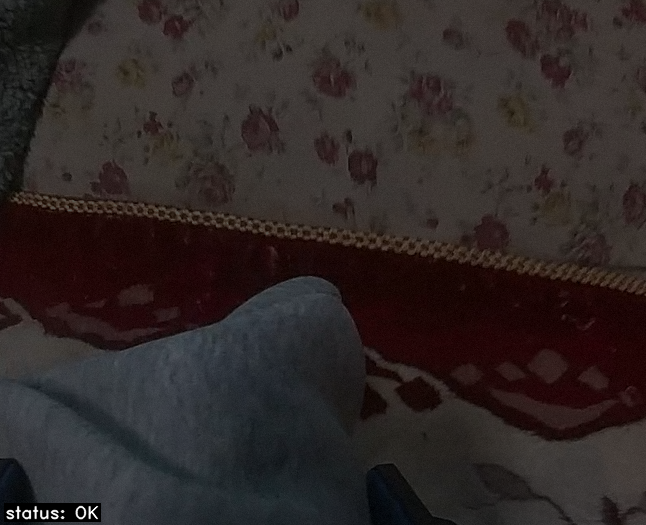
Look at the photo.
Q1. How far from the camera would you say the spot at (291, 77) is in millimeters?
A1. 304 millimetres

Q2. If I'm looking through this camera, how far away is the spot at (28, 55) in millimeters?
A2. 297 millimetres

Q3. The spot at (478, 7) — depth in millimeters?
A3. 285 millimetres

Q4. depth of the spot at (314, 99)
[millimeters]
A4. 304 millimetres

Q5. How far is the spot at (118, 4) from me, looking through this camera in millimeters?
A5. 316 millimetres

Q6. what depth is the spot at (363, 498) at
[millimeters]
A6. 109 millimetres

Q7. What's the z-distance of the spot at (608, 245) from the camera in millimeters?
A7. 297 millimetres

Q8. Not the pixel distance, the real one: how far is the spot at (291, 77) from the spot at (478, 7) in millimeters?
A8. 137 millimetres

